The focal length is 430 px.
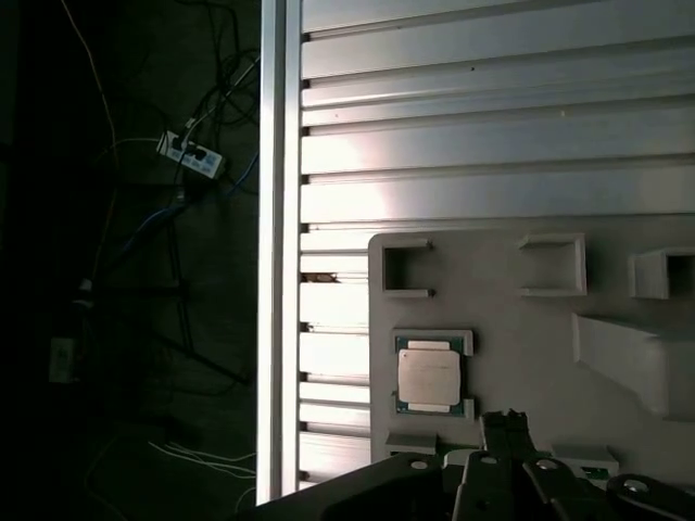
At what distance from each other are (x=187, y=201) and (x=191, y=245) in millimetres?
129

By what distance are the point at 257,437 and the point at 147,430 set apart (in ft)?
3.533

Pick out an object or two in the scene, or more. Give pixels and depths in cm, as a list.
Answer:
- ribbed aluminium table [489,130]: 30.6 cm
- cpu [427,375]: 29.6 cm

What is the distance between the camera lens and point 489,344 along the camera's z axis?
295 millimetres

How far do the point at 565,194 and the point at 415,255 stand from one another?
0.357ft

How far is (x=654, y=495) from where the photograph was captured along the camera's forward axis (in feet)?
0.305

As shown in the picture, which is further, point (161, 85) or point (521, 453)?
point (161, 85)

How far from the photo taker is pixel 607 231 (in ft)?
0.910

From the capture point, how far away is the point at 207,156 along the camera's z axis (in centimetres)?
118.4

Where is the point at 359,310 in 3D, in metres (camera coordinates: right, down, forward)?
(0.011, 0.032, 0.324)

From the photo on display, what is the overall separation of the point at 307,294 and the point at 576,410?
20.0 centimetres

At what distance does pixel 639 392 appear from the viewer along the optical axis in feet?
0.540

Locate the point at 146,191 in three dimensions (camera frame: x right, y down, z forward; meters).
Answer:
(-0.588, -0.228, 1.263)

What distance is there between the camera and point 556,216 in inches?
11.47

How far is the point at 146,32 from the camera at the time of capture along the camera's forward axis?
4.205 feet

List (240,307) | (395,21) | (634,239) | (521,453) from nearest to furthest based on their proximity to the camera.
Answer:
(521,453)
(634,239)
(395,21)
(240,307)

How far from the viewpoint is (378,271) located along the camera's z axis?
0.314m

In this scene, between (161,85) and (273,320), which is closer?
(273,320)
